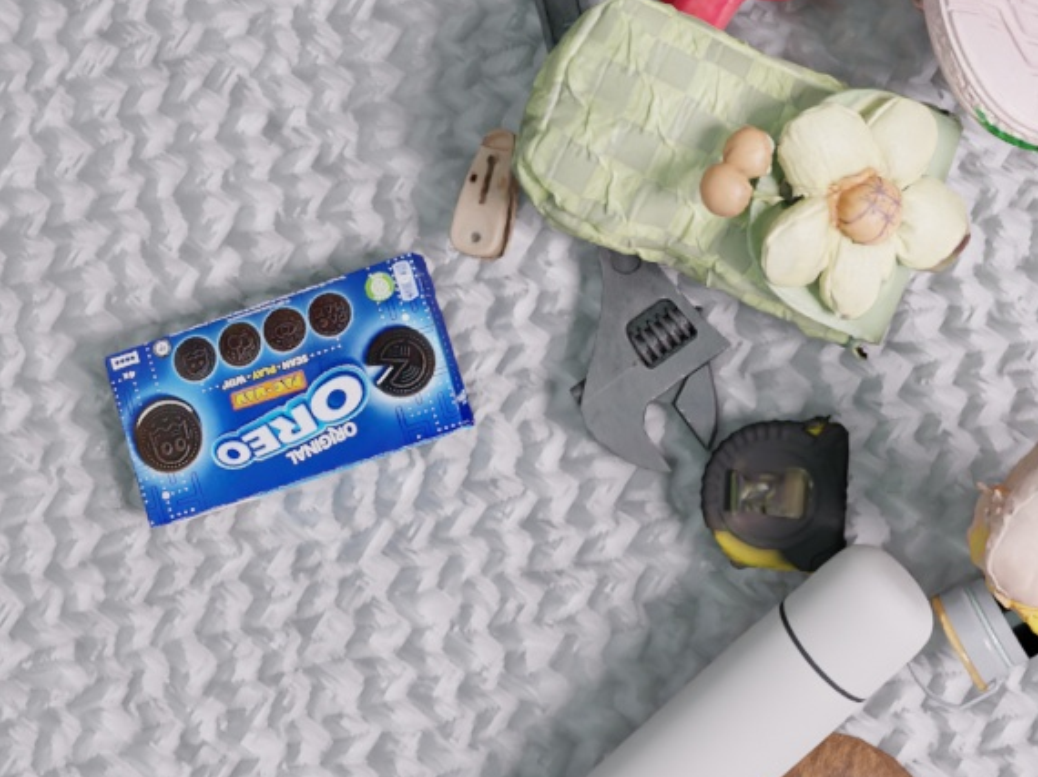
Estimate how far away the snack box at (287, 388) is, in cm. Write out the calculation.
Opposite edges: (126, 442), (449, 337)
Real size ≈ 15.2 cm
Size in the image = √((449 − 126)² + (442 − 337)²) = 340 px
Focal length ≈ 1670 px
Depth = focal length × real size / size in the image = 1670 × 15.2 / 340 = 74.7 cm
